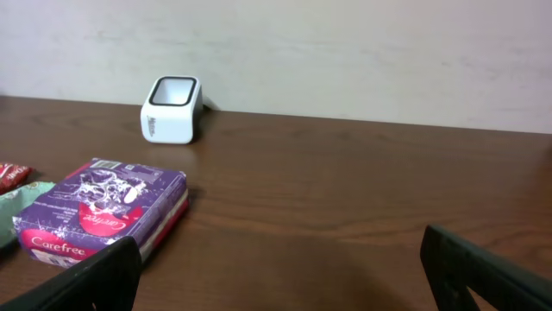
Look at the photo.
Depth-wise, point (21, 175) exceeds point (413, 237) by 4.9 cm.
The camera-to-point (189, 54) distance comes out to 55.4 cm.
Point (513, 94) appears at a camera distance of 52.9 cm.
